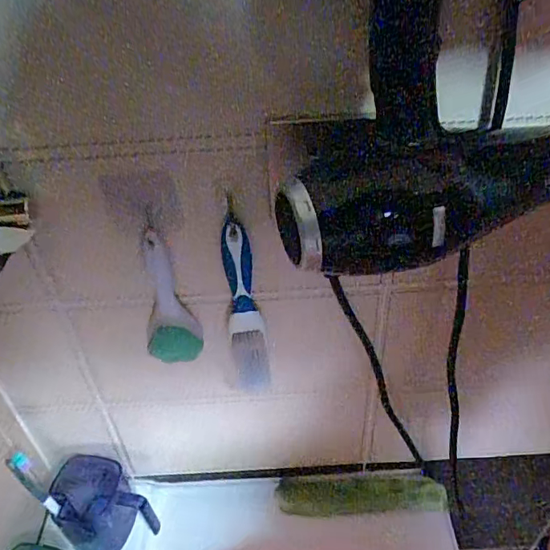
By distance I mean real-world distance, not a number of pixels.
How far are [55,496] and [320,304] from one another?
1.222 ft

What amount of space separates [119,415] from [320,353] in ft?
0.82

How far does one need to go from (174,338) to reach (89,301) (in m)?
0.09

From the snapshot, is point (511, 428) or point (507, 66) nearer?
point (507, 66)

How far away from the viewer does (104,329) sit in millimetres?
500

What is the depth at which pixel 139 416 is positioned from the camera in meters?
0.59

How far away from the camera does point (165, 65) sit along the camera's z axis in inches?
12.60

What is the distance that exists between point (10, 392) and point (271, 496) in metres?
0.35

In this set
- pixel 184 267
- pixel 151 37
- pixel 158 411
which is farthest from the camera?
pixel 158 411

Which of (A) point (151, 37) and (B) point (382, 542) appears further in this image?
(B) point (382, 542)

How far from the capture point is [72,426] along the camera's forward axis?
1.958ft

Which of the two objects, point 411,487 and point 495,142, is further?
point 411,487

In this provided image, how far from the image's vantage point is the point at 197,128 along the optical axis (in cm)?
36.0

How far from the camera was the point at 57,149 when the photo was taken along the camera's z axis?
37.8cm

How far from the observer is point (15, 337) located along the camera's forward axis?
0.50 m

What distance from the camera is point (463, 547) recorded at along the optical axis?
637mm

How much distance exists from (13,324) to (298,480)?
0.41 metres

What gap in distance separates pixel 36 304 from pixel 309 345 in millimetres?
267

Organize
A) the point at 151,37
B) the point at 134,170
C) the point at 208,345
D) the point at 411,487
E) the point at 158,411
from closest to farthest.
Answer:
the point at 151,37
the point at 134,170
the point at 208,345
the point at 158,411
the point at 411,487

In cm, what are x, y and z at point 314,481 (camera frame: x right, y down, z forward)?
(5.3, 27.6, 67.7)

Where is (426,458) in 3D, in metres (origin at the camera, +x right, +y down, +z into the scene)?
(0.193, 0.233, 0.645)

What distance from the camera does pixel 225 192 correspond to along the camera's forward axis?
410 mm

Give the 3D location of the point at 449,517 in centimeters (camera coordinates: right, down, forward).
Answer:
(22.1, 30.8, 64.4)
